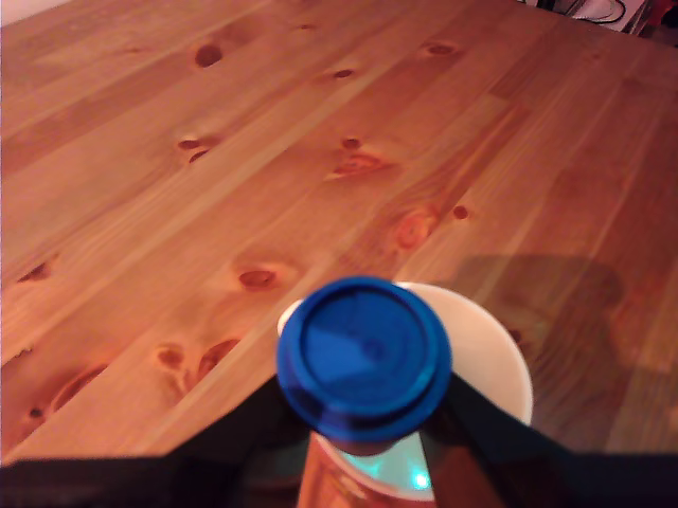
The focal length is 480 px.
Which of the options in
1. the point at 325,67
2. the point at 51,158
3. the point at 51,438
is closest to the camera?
the point at 51,438

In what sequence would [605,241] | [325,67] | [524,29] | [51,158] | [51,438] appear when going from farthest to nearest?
[524,29]
[325,67]
[51,158]
[605,241]
[51,438]

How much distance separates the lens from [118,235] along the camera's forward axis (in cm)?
32.2

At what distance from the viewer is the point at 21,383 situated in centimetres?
25.4

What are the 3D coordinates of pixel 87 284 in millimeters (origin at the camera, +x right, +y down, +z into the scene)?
(-157, 16, 296)

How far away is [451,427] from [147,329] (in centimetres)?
22.9

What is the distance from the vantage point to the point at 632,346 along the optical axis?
0.27m

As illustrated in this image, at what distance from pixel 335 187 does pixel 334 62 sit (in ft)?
0.59

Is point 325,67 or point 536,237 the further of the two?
point 325,67

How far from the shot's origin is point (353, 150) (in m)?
0.38

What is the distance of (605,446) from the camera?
9.31 inches

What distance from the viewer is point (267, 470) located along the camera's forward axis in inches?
3.26

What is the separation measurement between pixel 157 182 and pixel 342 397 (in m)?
0.31

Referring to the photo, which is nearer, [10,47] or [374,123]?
[374,123]

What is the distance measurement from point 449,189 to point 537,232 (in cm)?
6.9

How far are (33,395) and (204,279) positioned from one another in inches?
4.21

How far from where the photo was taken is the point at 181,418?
24.3 cm

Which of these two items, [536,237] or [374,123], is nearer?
[536,237]

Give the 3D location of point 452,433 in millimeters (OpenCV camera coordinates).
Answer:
(20, 32, 89)

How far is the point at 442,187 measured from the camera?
1.168 feet

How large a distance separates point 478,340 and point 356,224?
156 mm

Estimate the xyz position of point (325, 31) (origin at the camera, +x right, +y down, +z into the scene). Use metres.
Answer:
(-0.017, -0.242, 0.510)

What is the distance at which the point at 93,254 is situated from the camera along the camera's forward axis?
1.021 feet
